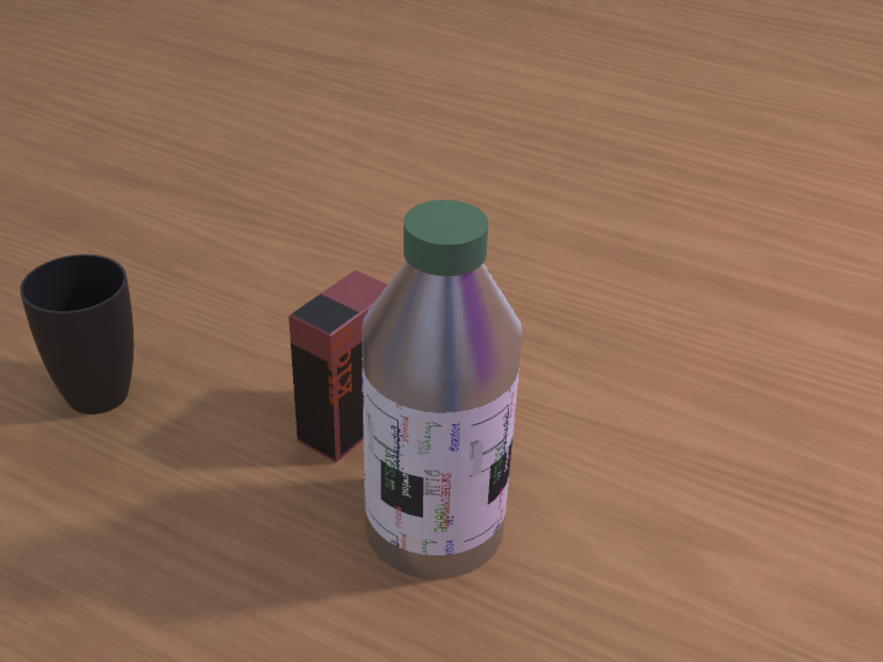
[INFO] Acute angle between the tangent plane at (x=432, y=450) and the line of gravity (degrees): 0
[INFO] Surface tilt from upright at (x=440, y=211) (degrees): 90
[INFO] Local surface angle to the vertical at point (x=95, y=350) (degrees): 4
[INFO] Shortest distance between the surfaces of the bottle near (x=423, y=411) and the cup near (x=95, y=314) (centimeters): 13.2
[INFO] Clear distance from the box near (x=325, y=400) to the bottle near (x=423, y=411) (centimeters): 2.8
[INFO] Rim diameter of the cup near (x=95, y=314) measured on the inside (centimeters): 4.4
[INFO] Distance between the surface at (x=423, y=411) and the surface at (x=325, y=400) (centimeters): 9.9
